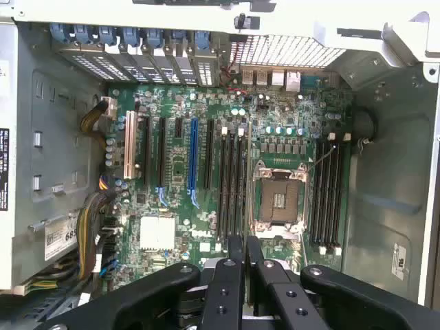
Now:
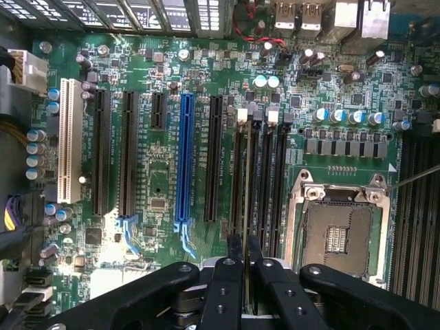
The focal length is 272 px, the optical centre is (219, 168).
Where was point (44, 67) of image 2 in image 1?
[115, 103]
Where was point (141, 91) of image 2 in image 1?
[169, 116]
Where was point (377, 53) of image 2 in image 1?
[298, 96]
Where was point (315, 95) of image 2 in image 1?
[266, 118]
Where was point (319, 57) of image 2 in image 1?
[266, 98]
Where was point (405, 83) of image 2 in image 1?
[317, 112]
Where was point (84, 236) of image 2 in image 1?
[136, 198]
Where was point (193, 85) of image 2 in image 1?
[198, 113]
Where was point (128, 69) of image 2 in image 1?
[162, 104]
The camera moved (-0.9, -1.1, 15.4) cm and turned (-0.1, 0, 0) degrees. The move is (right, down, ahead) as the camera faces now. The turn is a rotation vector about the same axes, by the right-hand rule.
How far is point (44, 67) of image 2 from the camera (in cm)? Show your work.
Same point in image 1: (115, 103)
Lens distortion: small
With the camera's turn undone = (115, 103) rotated by (0.1, 0, 0) degrees = (115, 102)
Disparity in x = 115 − 44 = 71 px
Pixels from centre = 115 − 219 = -104 px
Depth = (focal length × move right − pixels from centre × move ahead) / disparity = (272 × (-0.9) − (-104) × 15.4) / 71 = (-244.8 − (-1601.6)) / 71 = 1356.8 / 71 = 19.1 cm
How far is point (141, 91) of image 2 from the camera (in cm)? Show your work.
Same point in image 1: (169, 116)
Lens distortion: small
With the camera's turn undone = (169, 116) rotated by (0.1, 0, 0) degrees = (169, 116)
Disparity in x = 169 − 141 = 28 px
Pixels from centre = 169 − 219 = -50 px
Depth = (focal length × move right − pixels from centre × move ahead) / disparity = (272 × (-0.9) − (-50) × 15.4) / 28 = (-244.8 − (-770)) / 28 = 525.2 / 28 = 18.8 cm
